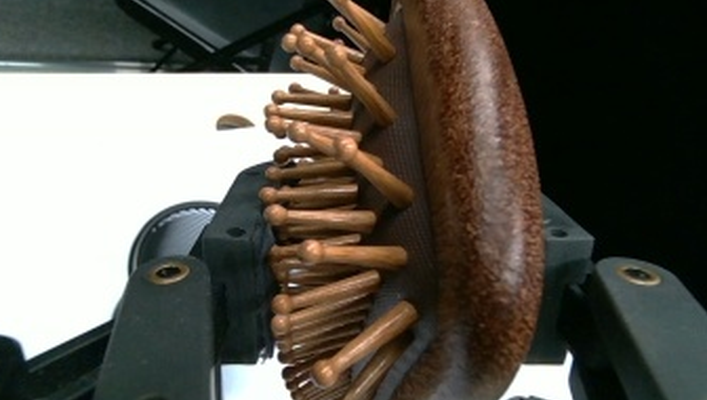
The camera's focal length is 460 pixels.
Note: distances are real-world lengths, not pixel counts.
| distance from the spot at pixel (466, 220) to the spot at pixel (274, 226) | 4.0 cm |
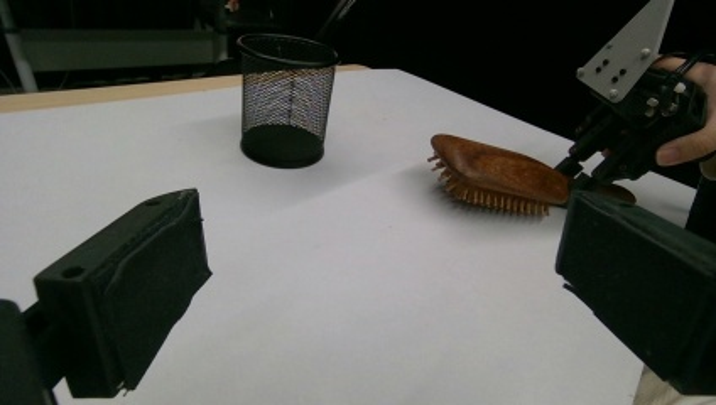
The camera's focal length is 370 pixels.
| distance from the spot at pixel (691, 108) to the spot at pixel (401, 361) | 30.8 cm |
